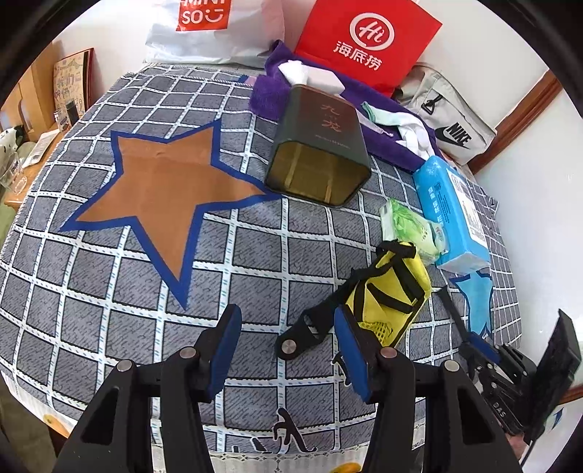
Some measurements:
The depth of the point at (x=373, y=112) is 32.7 cm.
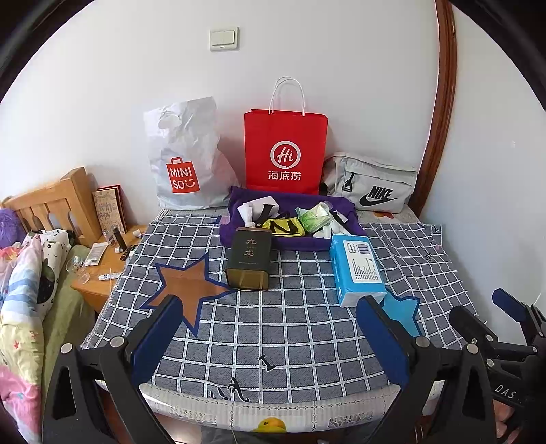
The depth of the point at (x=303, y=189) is 63.1 cm.
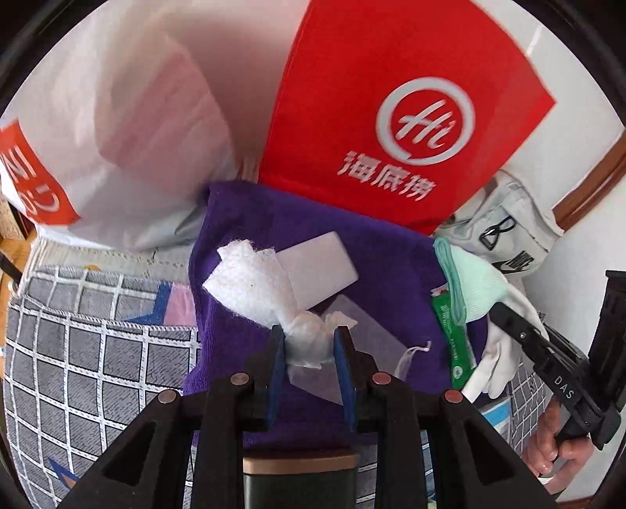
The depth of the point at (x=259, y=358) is 8.8 cm.
